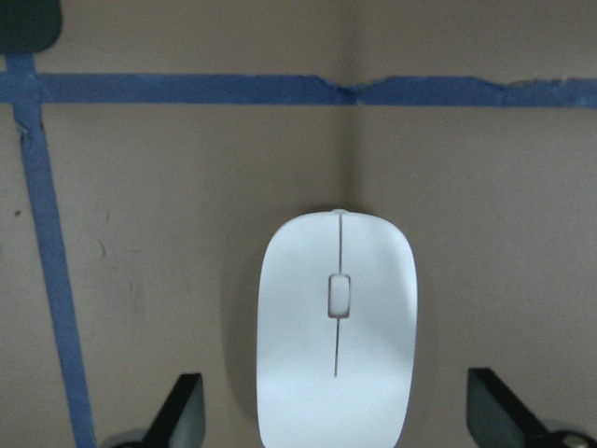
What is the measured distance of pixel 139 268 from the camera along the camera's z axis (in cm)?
17.2

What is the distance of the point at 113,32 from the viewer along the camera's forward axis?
0.474ft

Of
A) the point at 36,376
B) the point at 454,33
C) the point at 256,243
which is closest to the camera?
the point at 454,33

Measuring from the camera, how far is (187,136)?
0.155m

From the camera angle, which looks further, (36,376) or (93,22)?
(36,376)

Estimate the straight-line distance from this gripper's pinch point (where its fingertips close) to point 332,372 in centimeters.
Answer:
0.3

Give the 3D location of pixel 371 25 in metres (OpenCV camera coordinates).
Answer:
(0.024, -0.065, 0.143)

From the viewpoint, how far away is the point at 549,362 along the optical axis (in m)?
0.184

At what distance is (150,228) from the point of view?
0.166 meters

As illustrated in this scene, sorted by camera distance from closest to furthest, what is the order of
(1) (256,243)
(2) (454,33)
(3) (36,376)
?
(2) (454,33) → (1) (256,243) → (3) (36,376)

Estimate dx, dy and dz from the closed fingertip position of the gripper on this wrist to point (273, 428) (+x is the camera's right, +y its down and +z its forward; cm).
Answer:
(-2.2, 2.3, 1.0)

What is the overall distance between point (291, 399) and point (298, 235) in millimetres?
64

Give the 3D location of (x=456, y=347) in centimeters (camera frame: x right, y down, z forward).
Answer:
(6.5, 5.2, 18.1)

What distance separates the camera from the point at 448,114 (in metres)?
0.152

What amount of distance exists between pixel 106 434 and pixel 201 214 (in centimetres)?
11.8

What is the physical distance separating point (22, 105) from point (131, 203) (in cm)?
5.0

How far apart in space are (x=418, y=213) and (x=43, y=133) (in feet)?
0.459

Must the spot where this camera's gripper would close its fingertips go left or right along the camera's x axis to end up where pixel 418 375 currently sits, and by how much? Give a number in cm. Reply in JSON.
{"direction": "right", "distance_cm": 3.9}

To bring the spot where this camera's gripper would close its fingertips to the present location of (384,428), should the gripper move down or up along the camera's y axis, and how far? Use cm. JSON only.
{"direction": "down", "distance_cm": 2.3}

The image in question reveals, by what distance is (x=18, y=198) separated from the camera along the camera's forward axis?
163mm

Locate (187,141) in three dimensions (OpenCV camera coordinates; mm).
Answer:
(-40, -30, 156)

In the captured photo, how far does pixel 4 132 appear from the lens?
0.155 m

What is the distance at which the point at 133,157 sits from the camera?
0.158 metres

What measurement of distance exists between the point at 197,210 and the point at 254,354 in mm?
66

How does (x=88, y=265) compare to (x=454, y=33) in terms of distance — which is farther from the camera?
(x=88, y=265)

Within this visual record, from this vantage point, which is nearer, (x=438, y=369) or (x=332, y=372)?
(x=332, y=372)

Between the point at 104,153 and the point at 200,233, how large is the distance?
4.5 centimetres
